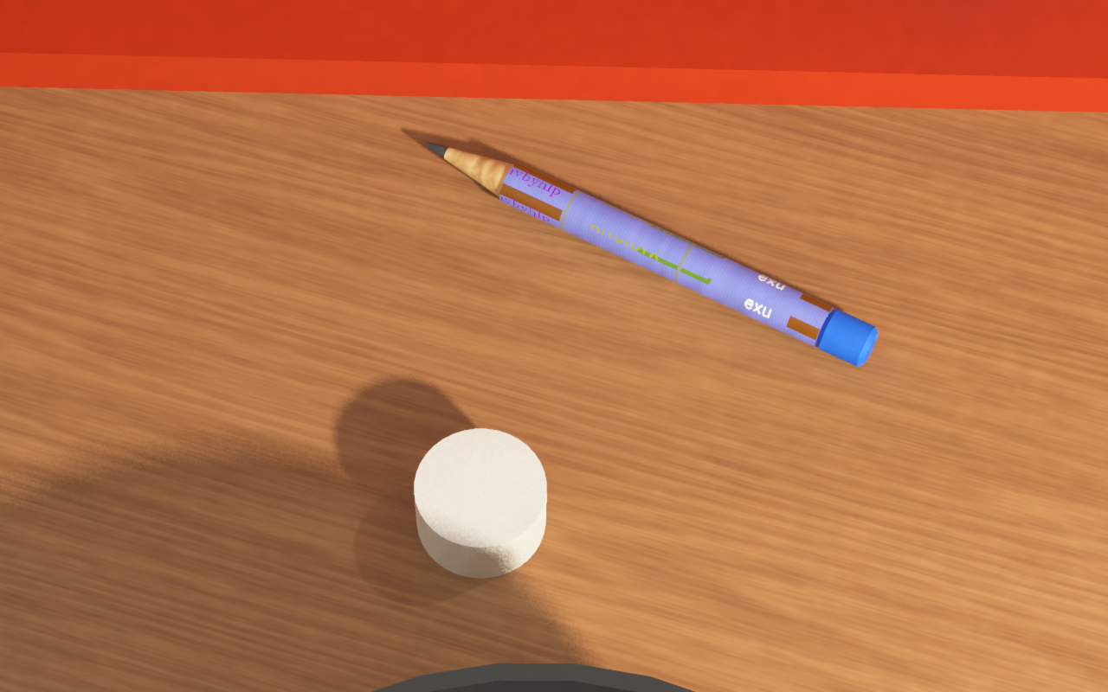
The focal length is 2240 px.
(1) I need the actual distance from the spot at (x=1061, y=605) to the pen at (x=670, y=256), not the on-screen one. Round it.
Solution: Estimated: 0.10 m.
(2) What is the distance between the camera and the pen at (x=670, y=256)? Round it.
Solution: I'd say 0.45 m.
(3) How far back from the lens is the spot at (x=1061, y=605)? Round it.
Solution: About 0.42 m.
